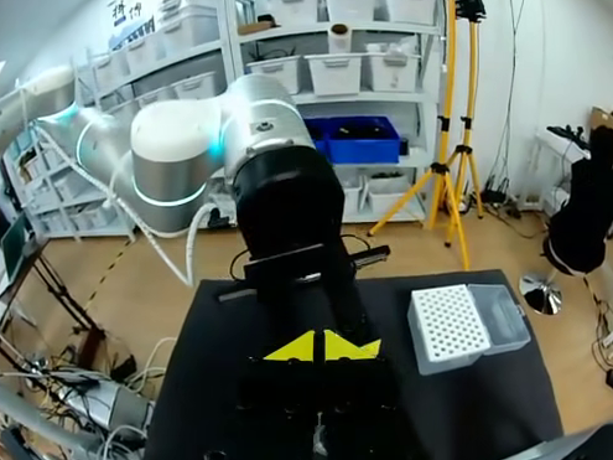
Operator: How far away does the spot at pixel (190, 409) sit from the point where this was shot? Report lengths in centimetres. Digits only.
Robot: 32.1
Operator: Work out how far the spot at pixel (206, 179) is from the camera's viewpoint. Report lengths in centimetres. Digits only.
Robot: 29.5
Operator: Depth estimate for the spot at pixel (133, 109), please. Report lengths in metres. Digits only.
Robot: 1.426
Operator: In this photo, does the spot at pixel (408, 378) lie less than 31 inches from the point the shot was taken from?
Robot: yes
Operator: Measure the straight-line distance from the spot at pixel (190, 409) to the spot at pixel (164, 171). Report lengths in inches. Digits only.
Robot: 14.3
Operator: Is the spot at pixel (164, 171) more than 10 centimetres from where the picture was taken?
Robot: yes
